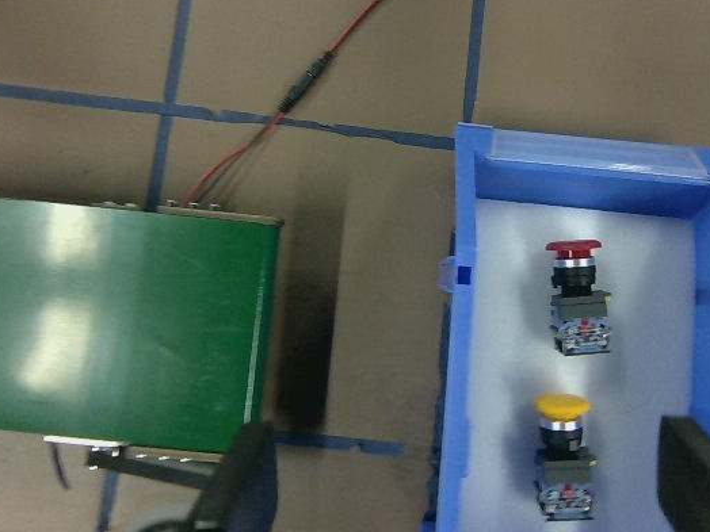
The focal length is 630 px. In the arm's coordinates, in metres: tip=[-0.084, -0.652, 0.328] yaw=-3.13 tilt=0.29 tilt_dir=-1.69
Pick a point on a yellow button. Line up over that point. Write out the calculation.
Yellow button: pixel (554, 406)
Spot straight below the gripper: (421, 355)
Gap right in the image ≈ 0.088 m
Gap up in the image ≈ -0.032 m
Image right, in the arm's axes = (cos(yaw), sin(yaw)) = (cos(-3.13), sin(-3.13)) = (-1.000, -0.012)
Image up, in the arm's axes = (-sin(yaw), cos(yaw)) = (0.012, -1.000)
Move = gap right × image right + gap up × image up = 0.088 × (-1.000, -0.012) + (-0.032) × (0.012, -1.000) = (-0.088, 0.031) m
New position = tip + move = (-0.084, -0.652) + (-0.088, 0.031) = (-0.172, -0.621) m
Length of the move = √((-0.088)² + 0.031²) = 0.093 m
Lined up before moving (within 0.02 m)? 0.093 ≥ 0.02, so no
